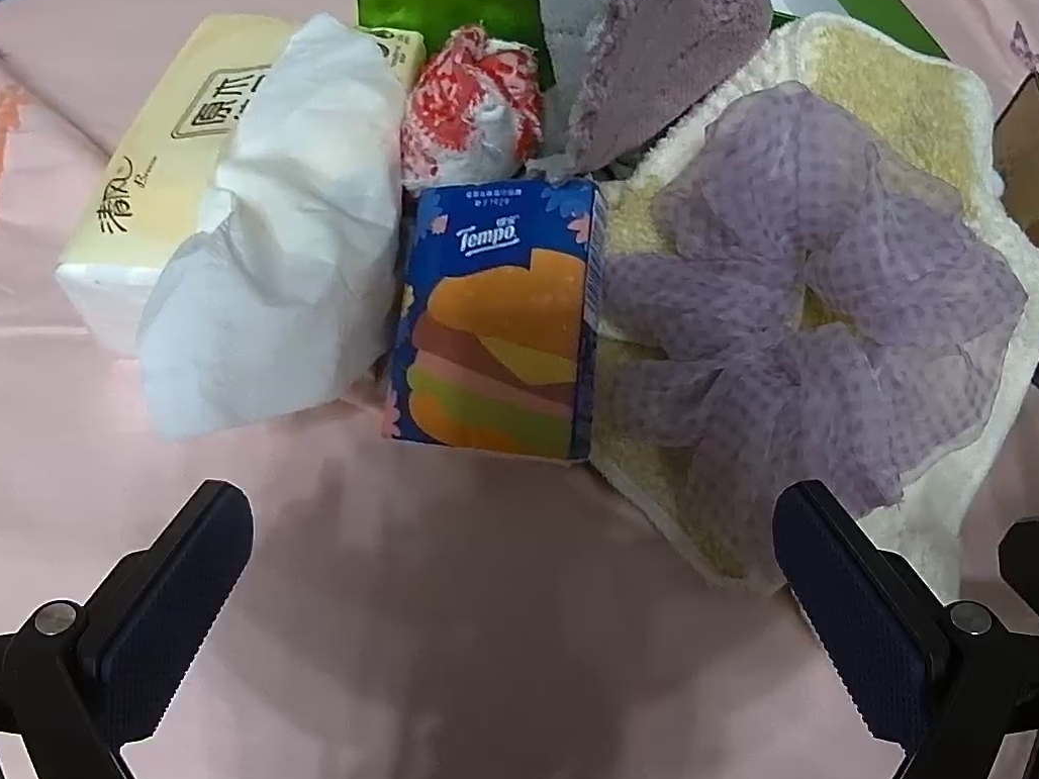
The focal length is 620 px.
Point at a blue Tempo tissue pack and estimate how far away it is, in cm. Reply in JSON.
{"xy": [501, 321], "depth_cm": 15.1}
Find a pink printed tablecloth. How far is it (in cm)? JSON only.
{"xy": [15, 442], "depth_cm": 14.4}
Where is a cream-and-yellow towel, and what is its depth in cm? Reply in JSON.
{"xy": [906, 99], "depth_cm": 15.7}
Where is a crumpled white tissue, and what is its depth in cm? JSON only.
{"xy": [288, 229], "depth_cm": 13.9}
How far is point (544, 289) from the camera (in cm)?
15.1
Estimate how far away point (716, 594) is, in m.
0.155
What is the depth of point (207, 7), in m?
0.270
